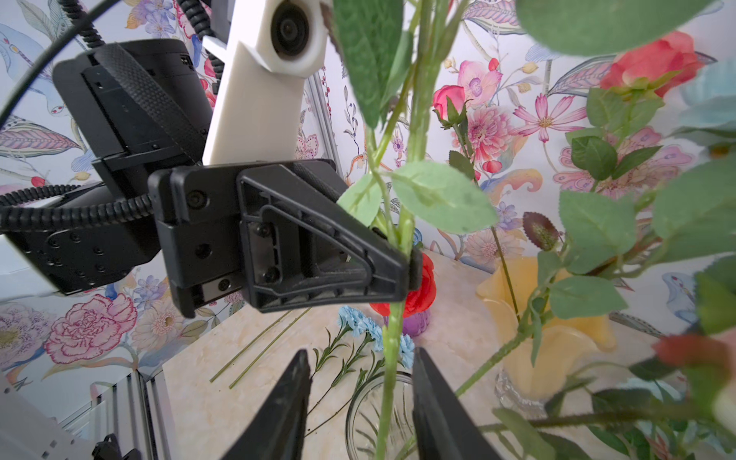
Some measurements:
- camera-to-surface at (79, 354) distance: 59 cm.
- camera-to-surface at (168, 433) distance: 52 cm.
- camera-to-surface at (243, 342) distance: 67 cm.
